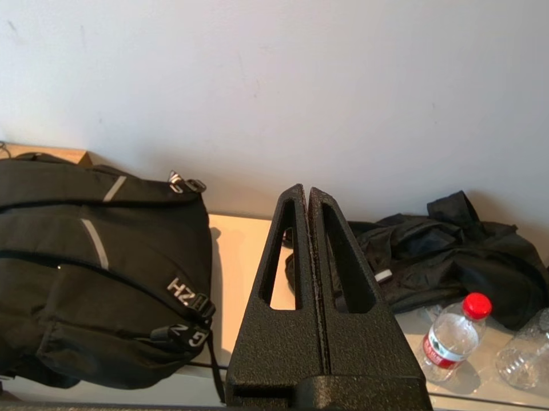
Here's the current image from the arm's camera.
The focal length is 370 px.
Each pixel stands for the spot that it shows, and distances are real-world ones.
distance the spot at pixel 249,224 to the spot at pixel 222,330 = 0.25 meters
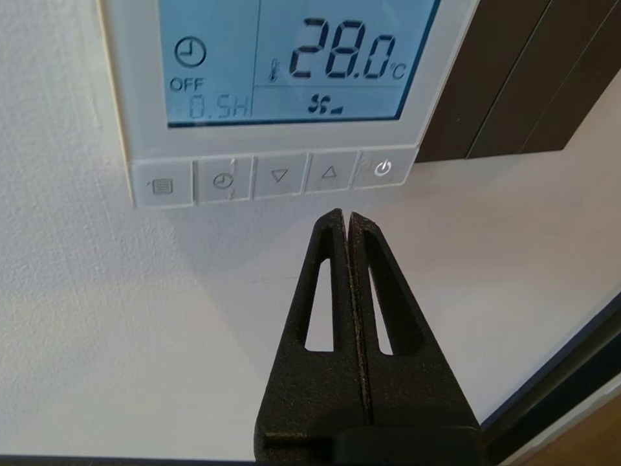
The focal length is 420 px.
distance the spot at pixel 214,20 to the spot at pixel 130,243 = 0.08 meters
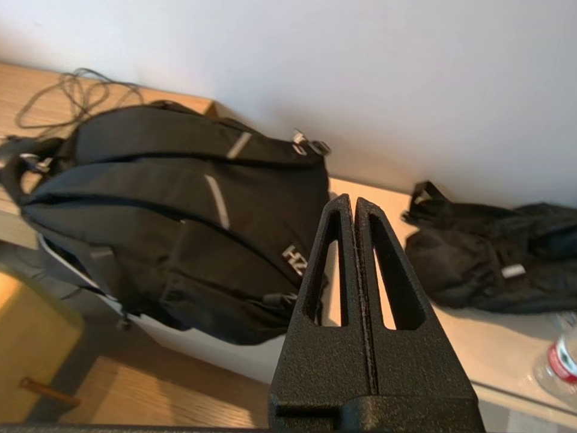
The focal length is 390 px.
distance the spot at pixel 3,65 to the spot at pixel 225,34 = 0.64 meters
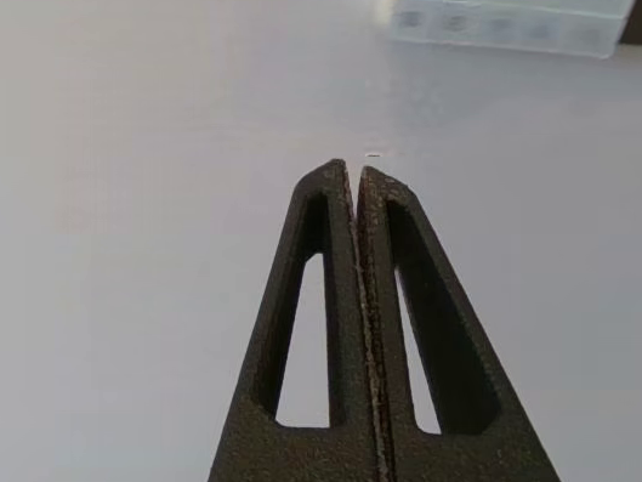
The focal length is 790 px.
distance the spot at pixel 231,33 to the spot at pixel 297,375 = 0.18 meters
